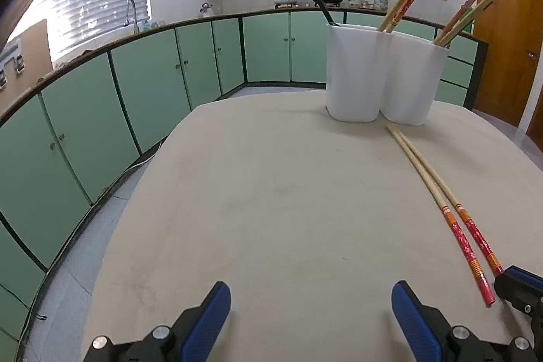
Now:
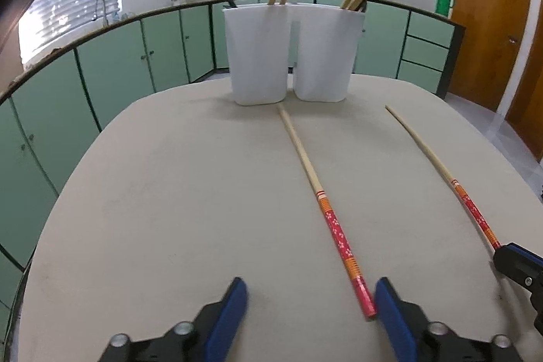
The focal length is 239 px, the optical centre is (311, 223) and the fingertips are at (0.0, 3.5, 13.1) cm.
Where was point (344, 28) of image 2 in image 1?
[435, 61]
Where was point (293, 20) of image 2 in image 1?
[396, 48]
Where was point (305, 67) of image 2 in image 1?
[399, 92]
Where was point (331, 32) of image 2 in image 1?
[426, 64]
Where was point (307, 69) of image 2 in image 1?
[401, 94]
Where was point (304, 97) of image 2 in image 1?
[393, 119]
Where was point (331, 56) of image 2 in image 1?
[422, 84]
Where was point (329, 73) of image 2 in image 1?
[419, 100]
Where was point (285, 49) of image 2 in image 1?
[386, 74]
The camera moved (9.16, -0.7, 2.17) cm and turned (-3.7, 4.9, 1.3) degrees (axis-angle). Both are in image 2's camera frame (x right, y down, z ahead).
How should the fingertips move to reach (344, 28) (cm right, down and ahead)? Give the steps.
Same point in image 1: (435, 61)
Lens distortion: too large to triangulate
Depth by eye ≈ 18.5 cm
Right of the camera ≈ 3.4 cm
Down from the camera ≈ -20.2 cm
Offset = (right, down, depth) − fingertips = (3.4, -20.2, 18.5) − (0.0, 3.5, 13.1) = (3.4, -23.7, 5.4) cm
Would closing now pinch that exact spot? no
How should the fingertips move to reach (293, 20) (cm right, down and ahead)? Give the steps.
Same point in image 1: (396, 48)
Lens distortion: too large to triangulate
Depth by eye ≈ 17.4 cm
Right of the camera ≈ -1.8 cm
Down from the camera ≈ -20.4 cm
Offset = (right, down, depth) − fingertips = (-1.8, -20.4, 17.4) − (0.0, 3.5, 13.1) = (-1.8, -23.9, 4.3) cm
Would closing now pinch that exact spot? no
